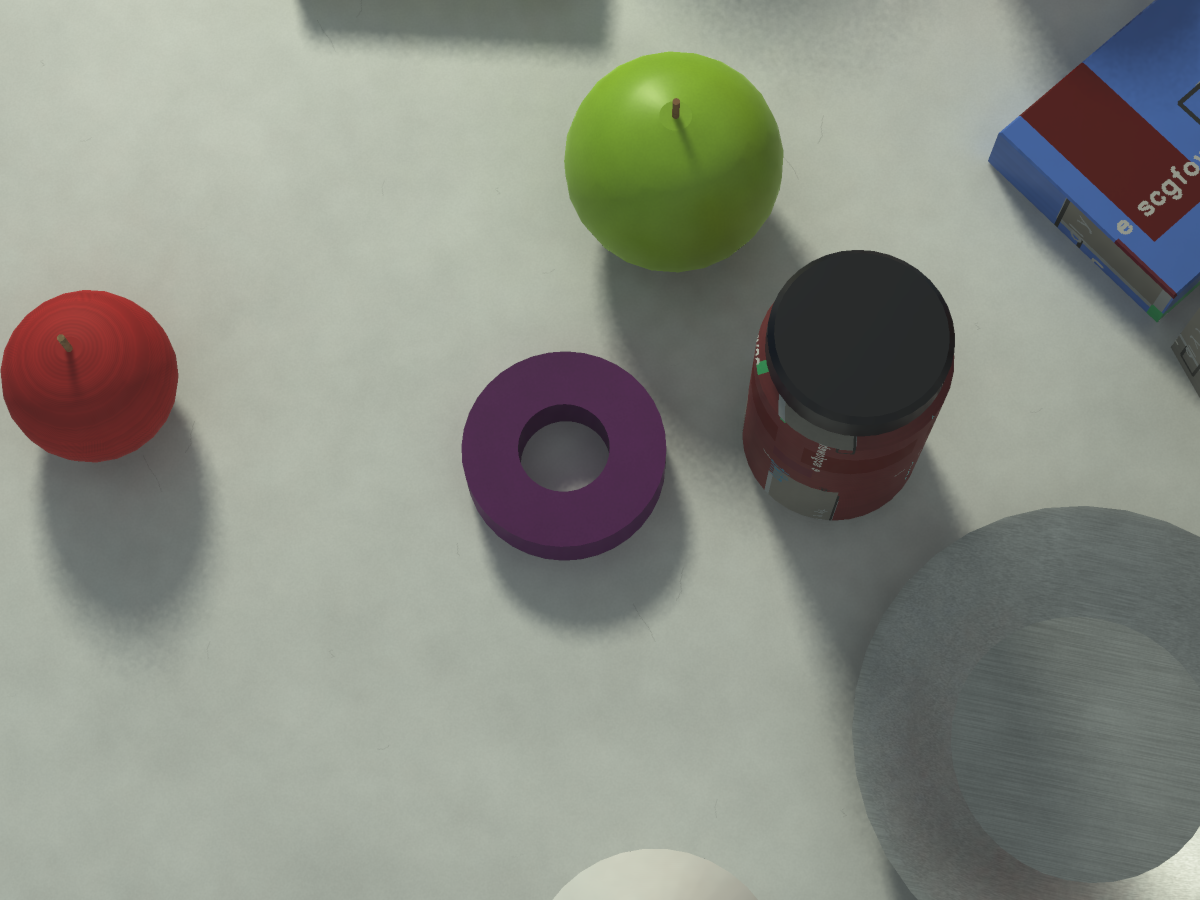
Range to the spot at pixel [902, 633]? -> 67.2 cm
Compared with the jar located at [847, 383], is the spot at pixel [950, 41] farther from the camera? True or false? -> true
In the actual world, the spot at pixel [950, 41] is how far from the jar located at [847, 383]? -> 21.3 cm
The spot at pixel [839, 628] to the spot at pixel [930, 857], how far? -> 8.5 cm
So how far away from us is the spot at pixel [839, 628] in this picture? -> 69.1 cm
